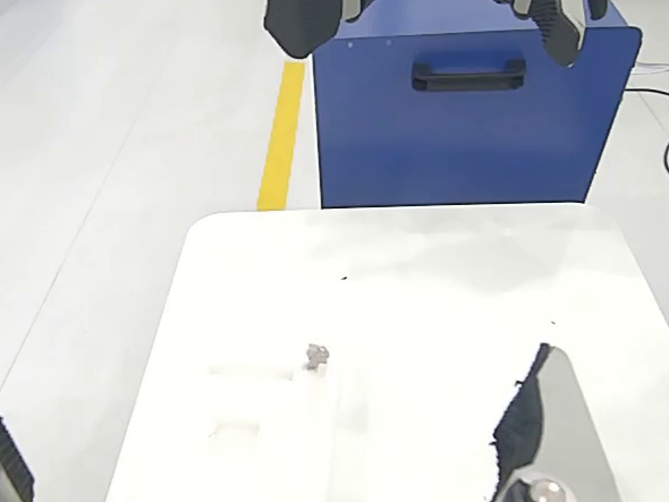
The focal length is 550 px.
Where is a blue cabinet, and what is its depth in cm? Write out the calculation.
Pixel: (467, 111)
Endpoints: (315, 96), (623, 89)
Size in the image = sqrt((623 - 315)^2 + (96 - 89)^2) = 308 px
True size ≈ 40.4 cm
Depth = focal length * true size / size in the image = 550 * 40.4 / 308 = 72.1 cm
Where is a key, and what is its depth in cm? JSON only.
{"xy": [316, 357], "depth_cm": 59.0}
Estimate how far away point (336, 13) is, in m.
0.281
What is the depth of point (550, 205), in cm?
75.7
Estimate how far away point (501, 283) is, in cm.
67.4
